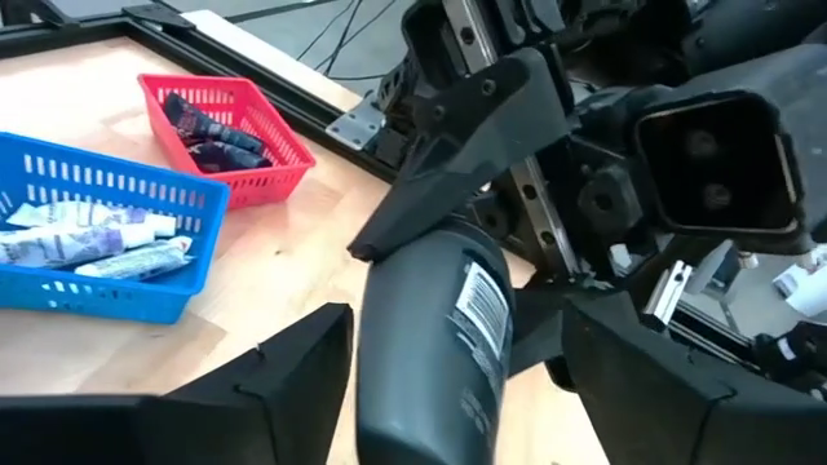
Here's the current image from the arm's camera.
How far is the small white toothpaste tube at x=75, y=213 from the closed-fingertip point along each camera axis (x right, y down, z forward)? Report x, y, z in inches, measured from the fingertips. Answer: (-10.3, -1.4, 7.6)
